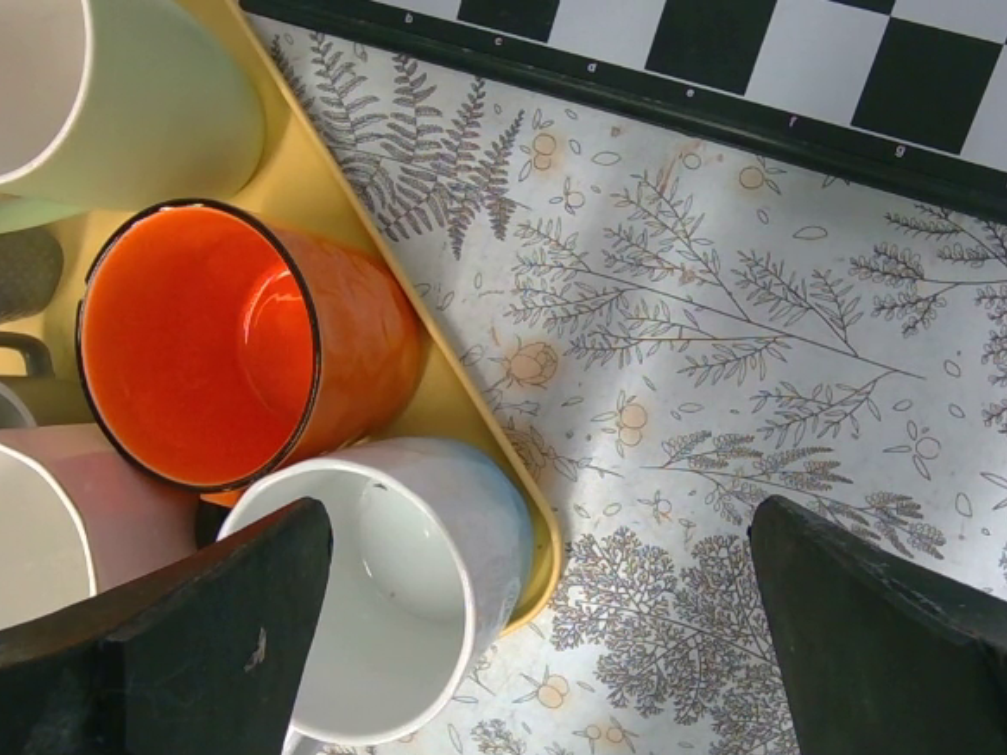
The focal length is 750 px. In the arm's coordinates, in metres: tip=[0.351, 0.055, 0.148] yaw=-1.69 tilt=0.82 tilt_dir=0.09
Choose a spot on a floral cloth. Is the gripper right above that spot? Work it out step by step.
Floral cloth: at (748, 332)
Going straight down, the gripper lands at: (625, 441)
Offset right in the picture ≈ 0.045 m
Offset up in the picture ≈ 0.041 m
Picture right, in the arm's axes = (cos(yaw), sin(yaw)) = (cos(-1.69), sin(-1.69)) = (-0.119, -0.993)
Picture up, in the arm's axes = (-sin(yaw), cos(yaw)) = (0.993, -0.119)
Move = offset right × picture right + offset up × picture up = 0.045 × (-0.119, -0.993) + 0.041 × (0.993, -0.119) = (0.035, -0.050) m
Goal = tip + move = (0.351, 0.055) + (0.035, -0.050) = (0.386, 0.005) m
Length of the move = √(0.035² + (-0.050)²) = 0.061 m
Lined up (within 0.02 m)? 0.061 ≥ 0.02, so no
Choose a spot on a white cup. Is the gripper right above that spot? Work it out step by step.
White cup: at (21, 522)
Going straight down, the gripper lands at: (625, 441)
Offset right in the picture ≈ -0.184 m
Offset up in the picture ≈ -0.020 m
Picture right, in the arm's axes = (cos(yaw), sin(yaw)) = (cos(-1.69), sin(-1.69)) = (-0.119, -0.993)
Picture up, in the arm's axes = (-sin(yaw), cos(yaw)) = (0.993, -0.119)
Move = offset right × picture right + offset up × picture up = -0.184 × (-0.119, -0.993) + (-0.020) × (0.993, -0.119) = (0.002, 0.185) m
Goal = tip + move = (0.351, 0.055) + (0.002, 0.185) = (0.353, 0.240) m
Length of the move = √(0.002² + 0.185²) = 0.185 m
Lined up (within 0.02 m)? 0.185 ≥ 0.02, so no
